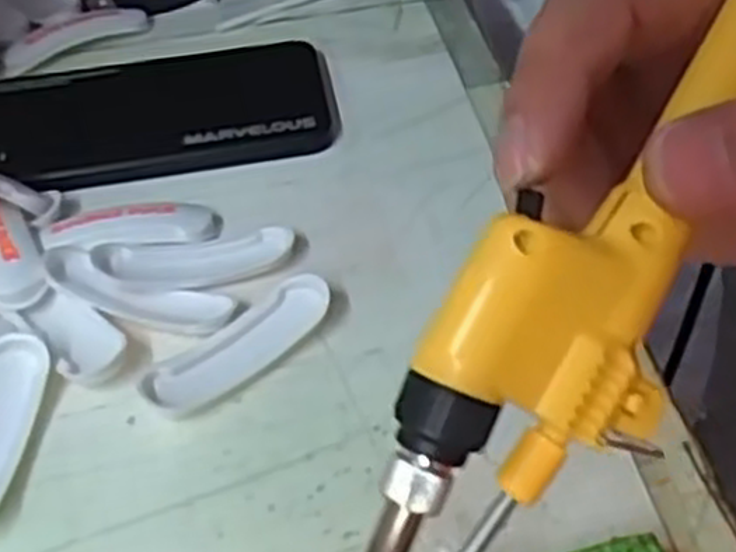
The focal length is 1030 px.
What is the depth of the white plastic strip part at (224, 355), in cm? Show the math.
Opposite edges: (153, 406), (331, 289)
True size ≈ 7.3 cm
Apparent size = √((331 − 153)² + (406 − 289)²) = 213 px
Depth = focal length × true size ÷ apparent size = 1030 × 7.3 ÷ 213 = 35.3 cm
